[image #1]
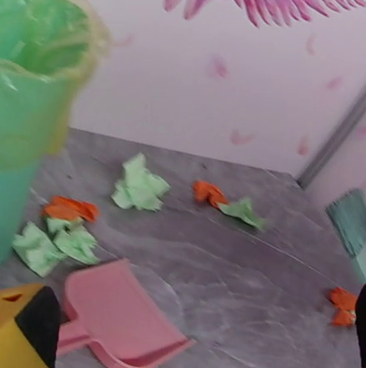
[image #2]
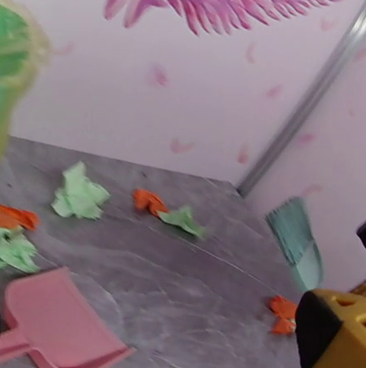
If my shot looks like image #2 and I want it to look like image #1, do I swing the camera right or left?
left
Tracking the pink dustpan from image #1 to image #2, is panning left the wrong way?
no
